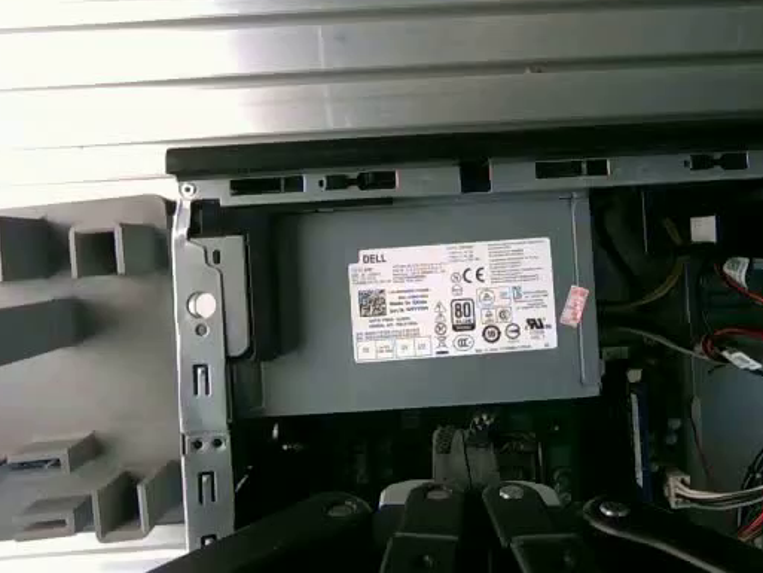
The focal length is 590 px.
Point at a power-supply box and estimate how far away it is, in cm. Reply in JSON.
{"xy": [429, 305], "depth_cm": 22.4}
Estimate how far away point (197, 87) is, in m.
0.382
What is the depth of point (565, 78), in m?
0.384
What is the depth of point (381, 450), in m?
0.362
